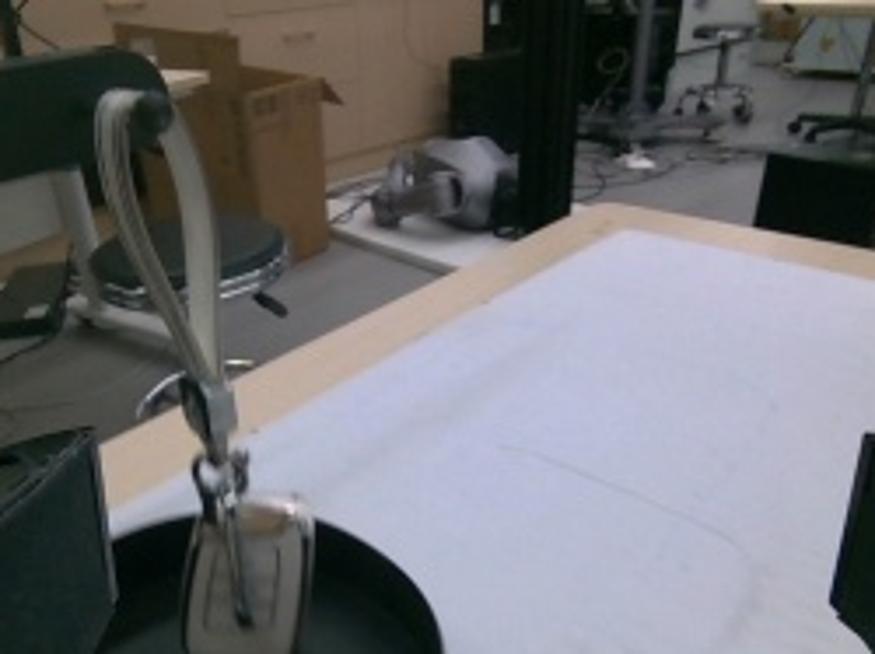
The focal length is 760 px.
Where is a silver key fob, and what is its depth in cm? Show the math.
Pixel: (250, 578)
Endpoints: (187, 582), (309, 582)
Apparent size = 309 - 187 = 122 px
Real size: about 4.2 cm
Distance = focal length * real size / apparent size = 760 * 4.2 / 122 = 26.2 cm
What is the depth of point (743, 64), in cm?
447.4
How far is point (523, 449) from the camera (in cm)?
37.6
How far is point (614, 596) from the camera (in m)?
0.293
